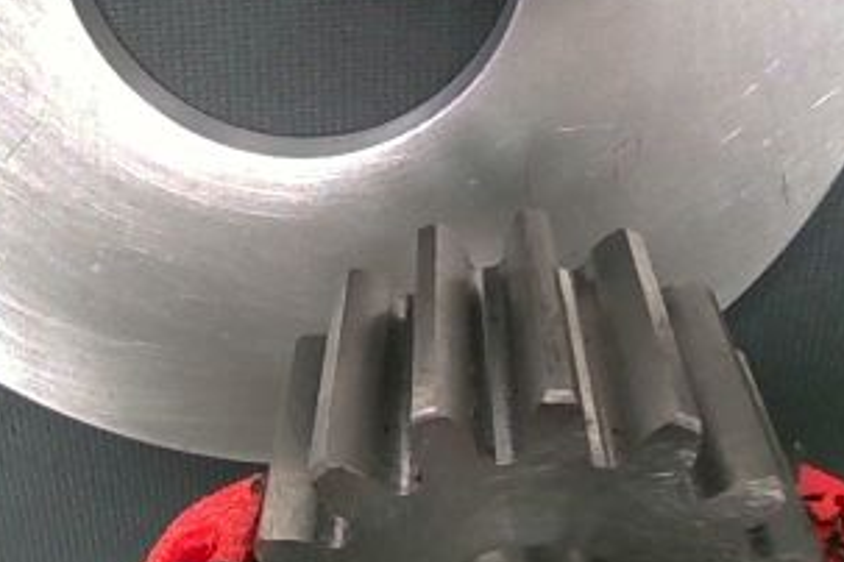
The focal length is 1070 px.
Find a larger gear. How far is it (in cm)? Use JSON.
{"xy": [533, 532], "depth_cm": 7.6}
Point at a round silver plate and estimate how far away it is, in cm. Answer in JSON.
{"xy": [123, 257], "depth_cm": 12.8}
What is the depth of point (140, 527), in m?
0.154
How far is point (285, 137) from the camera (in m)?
0.129
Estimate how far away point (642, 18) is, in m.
0.118
